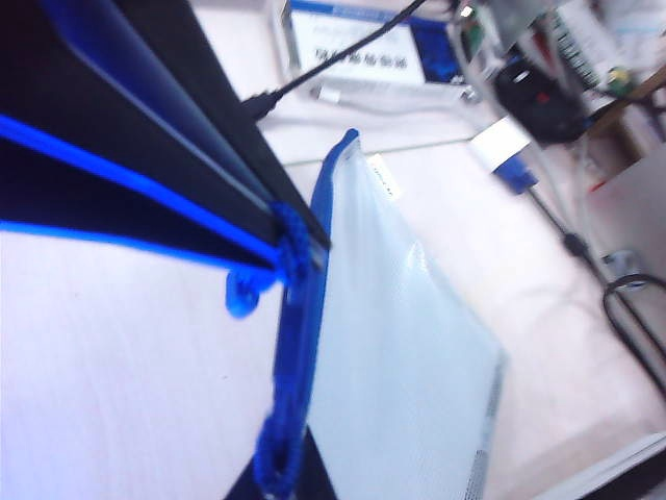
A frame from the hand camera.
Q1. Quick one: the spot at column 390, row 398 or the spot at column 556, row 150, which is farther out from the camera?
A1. spot at column 556, row 150

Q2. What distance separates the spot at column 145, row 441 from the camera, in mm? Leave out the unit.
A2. 302

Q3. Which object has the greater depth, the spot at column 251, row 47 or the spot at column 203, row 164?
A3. spot at column 251, row 47

